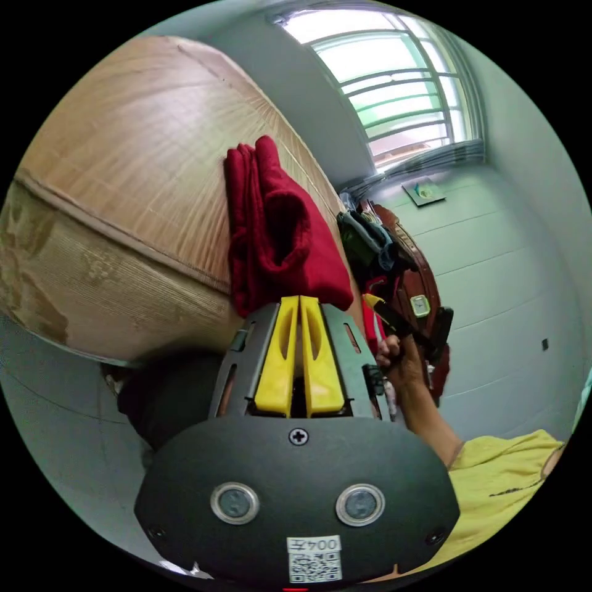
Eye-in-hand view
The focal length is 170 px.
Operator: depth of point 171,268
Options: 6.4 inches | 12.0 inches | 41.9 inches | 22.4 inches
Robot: 6.4 inches
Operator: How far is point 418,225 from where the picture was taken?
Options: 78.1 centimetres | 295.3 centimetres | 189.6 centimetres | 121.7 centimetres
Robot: 189.6 centimetres
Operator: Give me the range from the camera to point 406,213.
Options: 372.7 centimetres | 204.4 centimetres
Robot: 204.4 centimetres
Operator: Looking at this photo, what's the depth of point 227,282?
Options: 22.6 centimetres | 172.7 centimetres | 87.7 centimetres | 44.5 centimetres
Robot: 22.6 centimetres
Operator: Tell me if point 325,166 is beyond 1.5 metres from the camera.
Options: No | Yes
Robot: Yes
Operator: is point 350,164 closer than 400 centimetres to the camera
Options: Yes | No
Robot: Yes
